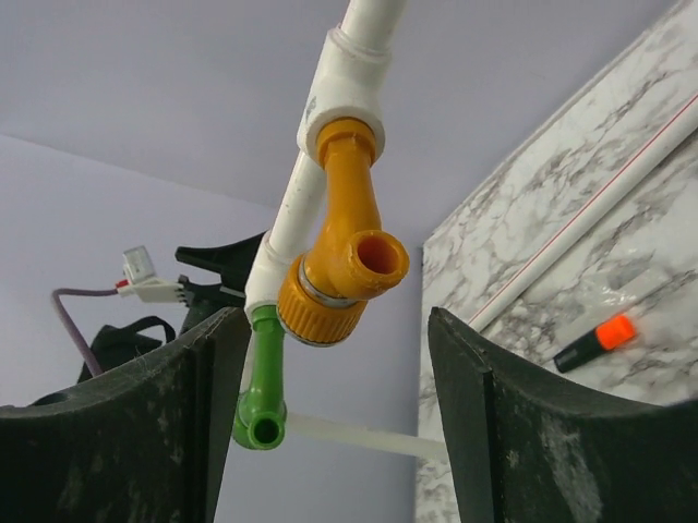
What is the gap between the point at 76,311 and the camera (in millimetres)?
736

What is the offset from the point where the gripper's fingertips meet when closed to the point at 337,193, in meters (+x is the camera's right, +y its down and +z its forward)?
(0.000, -0.046, 0.013)

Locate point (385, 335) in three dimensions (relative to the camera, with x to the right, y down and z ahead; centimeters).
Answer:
(7.2, 15.3, 93.2)

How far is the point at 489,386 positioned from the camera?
0.274ft

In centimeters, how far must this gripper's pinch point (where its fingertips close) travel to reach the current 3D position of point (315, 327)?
2.9

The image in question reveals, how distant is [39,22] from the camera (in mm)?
605

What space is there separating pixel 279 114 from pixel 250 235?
293 mm

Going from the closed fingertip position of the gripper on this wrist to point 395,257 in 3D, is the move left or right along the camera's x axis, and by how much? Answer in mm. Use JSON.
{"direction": "right", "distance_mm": 19}

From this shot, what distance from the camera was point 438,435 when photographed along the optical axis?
738 mm

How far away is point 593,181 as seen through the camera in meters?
0.55

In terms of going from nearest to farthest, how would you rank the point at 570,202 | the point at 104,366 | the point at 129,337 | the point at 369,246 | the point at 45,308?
the point at 369,246, the point at 104,366, the point at 129,337, the point at 570,202, the point at 45,308

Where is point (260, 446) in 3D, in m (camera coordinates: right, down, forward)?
(-0.050, 0.097, 0.228)

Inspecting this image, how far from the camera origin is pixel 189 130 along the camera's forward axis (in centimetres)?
77.2

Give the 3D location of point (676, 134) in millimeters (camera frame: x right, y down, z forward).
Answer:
(336, -135, 438)

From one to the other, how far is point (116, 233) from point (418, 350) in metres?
0.66

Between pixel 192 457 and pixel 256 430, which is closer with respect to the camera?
pixel 192 457

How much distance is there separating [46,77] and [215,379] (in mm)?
816

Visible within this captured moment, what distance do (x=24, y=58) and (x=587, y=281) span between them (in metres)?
0.88

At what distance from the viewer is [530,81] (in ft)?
2.04

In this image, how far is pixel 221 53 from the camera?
62.7 centimetres

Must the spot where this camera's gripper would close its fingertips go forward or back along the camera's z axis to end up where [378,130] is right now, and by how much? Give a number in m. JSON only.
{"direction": "forward", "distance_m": 0.042}

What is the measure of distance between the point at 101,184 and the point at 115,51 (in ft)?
1.01

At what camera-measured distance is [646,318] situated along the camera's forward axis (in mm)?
434

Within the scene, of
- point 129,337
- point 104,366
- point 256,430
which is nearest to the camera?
point 256,430

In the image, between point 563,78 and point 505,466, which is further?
point 563,78

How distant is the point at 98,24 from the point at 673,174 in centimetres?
75.7

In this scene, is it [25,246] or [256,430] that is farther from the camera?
[25,246]
